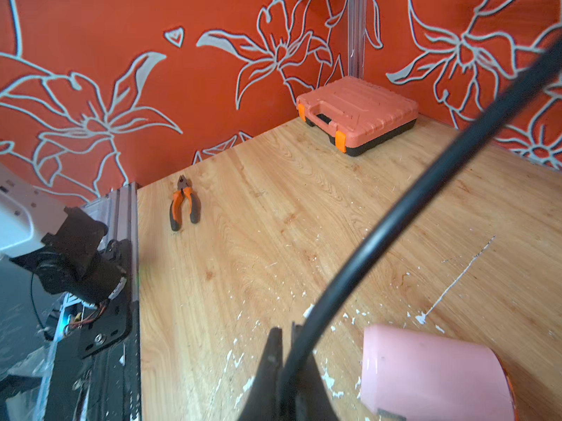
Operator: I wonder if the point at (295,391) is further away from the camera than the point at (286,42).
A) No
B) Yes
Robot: A
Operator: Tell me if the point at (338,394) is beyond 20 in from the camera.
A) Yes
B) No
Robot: B
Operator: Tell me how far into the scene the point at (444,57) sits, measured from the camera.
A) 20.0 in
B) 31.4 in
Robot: A
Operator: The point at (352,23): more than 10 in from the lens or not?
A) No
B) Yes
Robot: B
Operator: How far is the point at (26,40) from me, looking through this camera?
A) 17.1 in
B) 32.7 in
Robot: A
